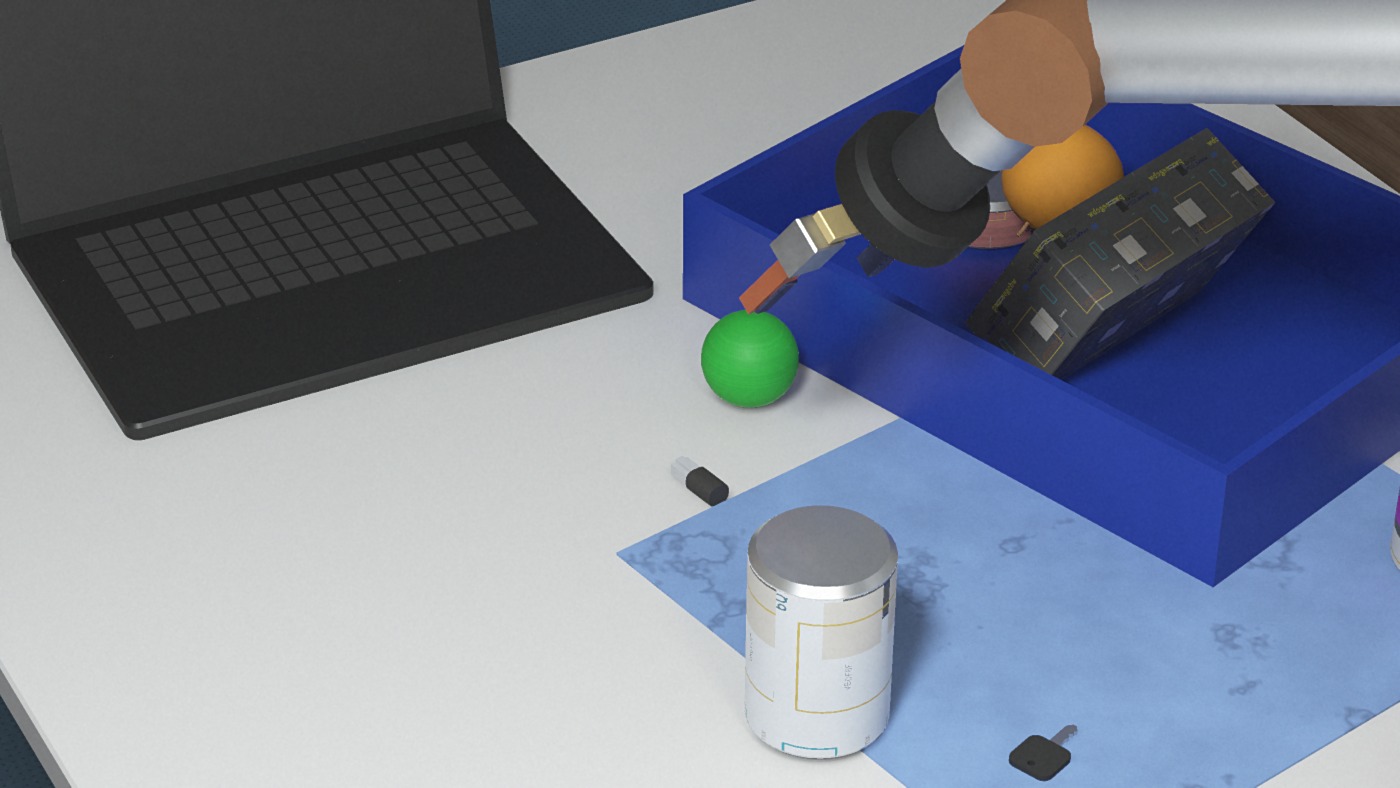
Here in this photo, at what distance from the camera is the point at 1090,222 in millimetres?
1849

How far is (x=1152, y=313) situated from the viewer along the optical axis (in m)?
1.93

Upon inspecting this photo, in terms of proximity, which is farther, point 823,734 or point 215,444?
point 215,444

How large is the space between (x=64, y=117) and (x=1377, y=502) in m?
0.82

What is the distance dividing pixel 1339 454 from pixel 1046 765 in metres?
0.29

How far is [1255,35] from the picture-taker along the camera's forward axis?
145.7 cm

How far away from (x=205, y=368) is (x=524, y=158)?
0.30 metres

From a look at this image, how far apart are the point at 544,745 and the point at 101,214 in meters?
0.56

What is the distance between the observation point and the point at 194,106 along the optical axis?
6.685 feet

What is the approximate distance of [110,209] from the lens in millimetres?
2032

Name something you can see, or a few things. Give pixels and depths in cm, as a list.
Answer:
- key (1043,754): 163.5 cm
- laptop (279,197): 205.3 cm

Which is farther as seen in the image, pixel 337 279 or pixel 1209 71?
pixel 337 279

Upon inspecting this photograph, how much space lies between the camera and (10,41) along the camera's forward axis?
77.72 inches

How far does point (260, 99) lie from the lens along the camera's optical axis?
2056mm

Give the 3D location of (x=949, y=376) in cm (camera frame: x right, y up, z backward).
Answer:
(14.1, 1.0, -183.3)

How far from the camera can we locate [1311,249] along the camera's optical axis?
1998mm

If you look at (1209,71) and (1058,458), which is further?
(1058,458)

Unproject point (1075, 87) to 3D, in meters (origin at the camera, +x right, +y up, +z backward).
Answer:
(0.174, 0.142, -1.504)
